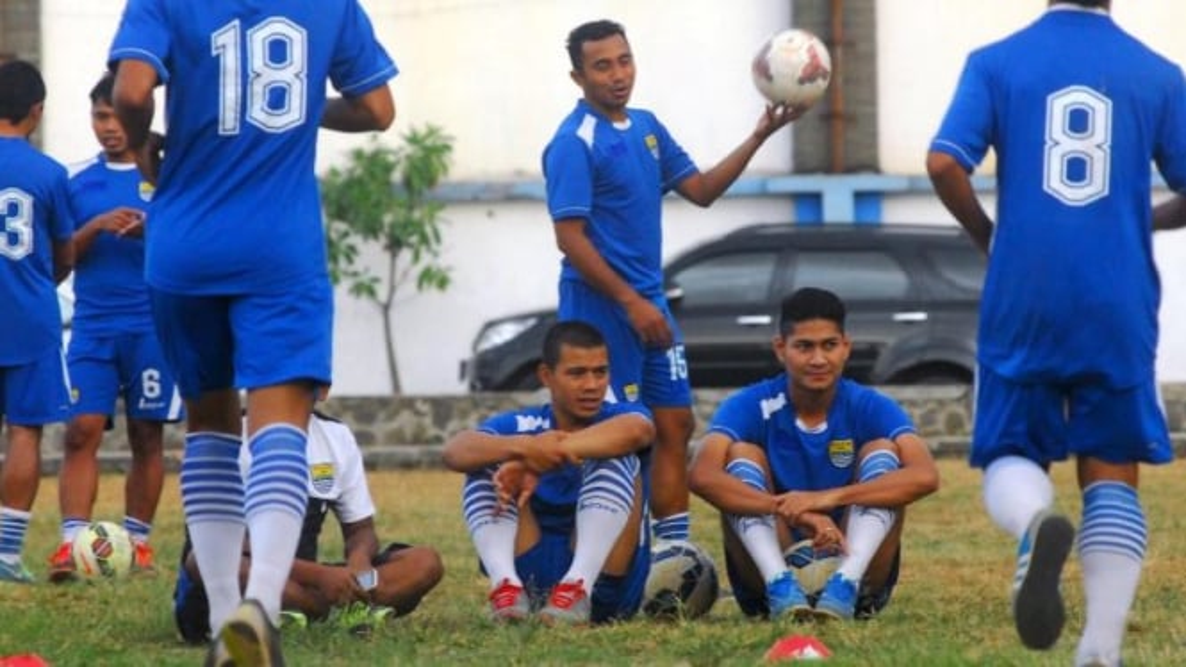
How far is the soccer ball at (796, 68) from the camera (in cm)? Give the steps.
Edges: (751, 68), (831, 68)
True size ≈ 30.6 cm
Size in the image = 831 − 751 = 80 px
Focal length ≈ 5550 px
Depth = focal length × true size ÷ size in the image = 5550 × 30.6 ÷ 80 = 2122.9 cm
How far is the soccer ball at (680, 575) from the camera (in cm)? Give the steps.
Edges: (645, 586), (719, 586)
True size ≈ 24.8 cm
Size in the image = 719 − 645 = 74 px
Depth = focal length × true size ÷ size in the image = 5550 × 24.8 ÷ 74 = 1860.0 cm
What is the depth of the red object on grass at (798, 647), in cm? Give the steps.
Edges: (765, 654), (831, 652)
True size ≈ 17.9 cm
Size in the image = √((831 − 765)² + (654 − 652)²) = 66 px
Depth = focal length × true size ÷ size in the image = 5550 × 17.9 ÷ 66 = 1505.2 cm
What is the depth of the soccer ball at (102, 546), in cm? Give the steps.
Edges: (72, 549), (133, 549)
True size ≈ 25.0 cm
Size in the image = 133 − 72 = 61 px
Depth = focal length × true size ÷ size in the image = 5550 × 25.0 ÷ 61 = 2274.6 cm
